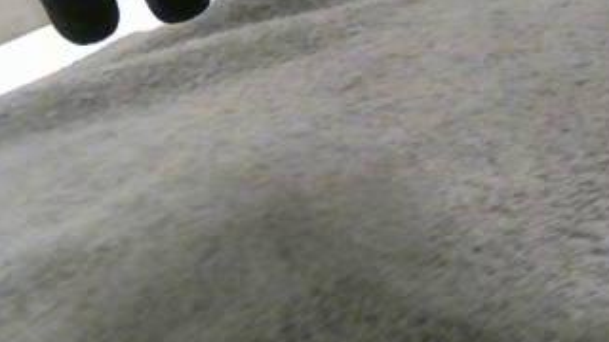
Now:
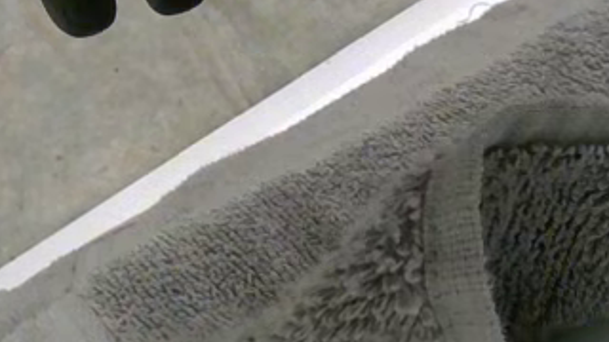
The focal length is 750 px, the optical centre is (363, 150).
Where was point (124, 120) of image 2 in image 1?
out of view
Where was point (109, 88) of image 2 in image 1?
out of view
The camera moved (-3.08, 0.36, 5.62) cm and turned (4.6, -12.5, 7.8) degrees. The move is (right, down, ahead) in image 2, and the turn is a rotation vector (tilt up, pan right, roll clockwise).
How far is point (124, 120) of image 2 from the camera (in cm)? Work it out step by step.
Match in image 1: out of view, so can't triangulate
Depth ≈ 62.5 cm
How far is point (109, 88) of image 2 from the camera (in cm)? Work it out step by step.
Match in image 1: out of view, so can't triangulate
Depth ≈ 61.9 cm
